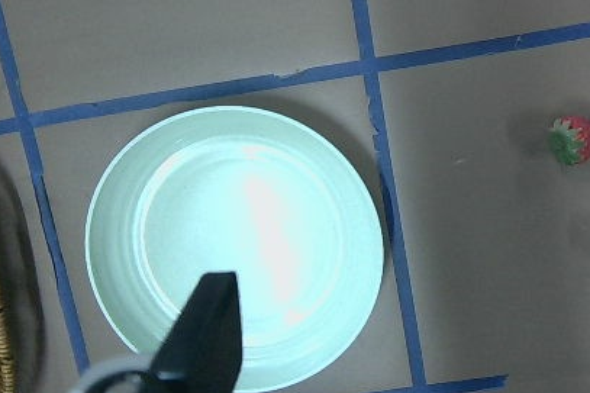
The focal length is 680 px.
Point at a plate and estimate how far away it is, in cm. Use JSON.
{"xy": [238, 189], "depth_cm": 46.0}
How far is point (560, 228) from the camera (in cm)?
46.6
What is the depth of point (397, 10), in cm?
44.1
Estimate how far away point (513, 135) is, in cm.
45.5
